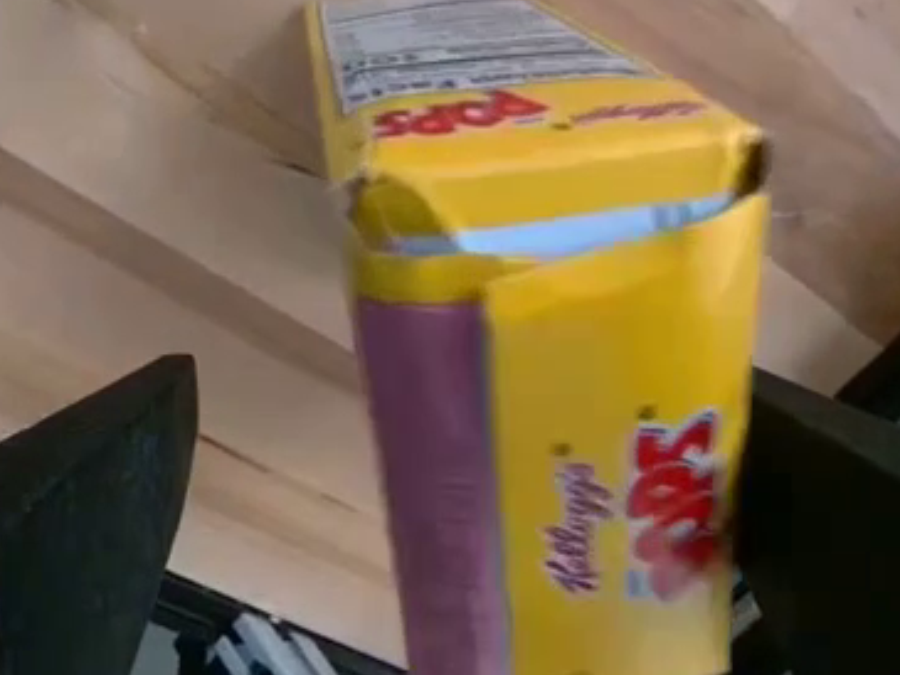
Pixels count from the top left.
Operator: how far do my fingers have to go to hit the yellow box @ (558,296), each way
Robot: right 6 millimetres, up 27 millimetres and back 32 millimetres
